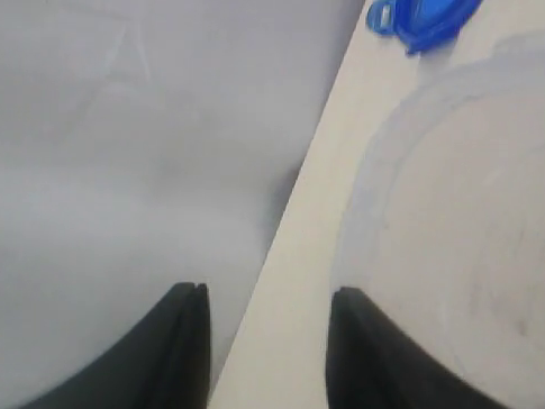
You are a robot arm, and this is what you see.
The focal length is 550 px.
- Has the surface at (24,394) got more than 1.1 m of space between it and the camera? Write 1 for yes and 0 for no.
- 0
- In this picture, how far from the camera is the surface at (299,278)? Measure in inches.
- 19 in
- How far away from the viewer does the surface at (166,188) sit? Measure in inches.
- 19 in
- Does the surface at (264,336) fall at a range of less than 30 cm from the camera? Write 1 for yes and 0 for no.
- 0
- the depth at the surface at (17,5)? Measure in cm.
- 40 cm
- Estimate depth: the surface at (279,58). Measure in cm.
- 49 cm
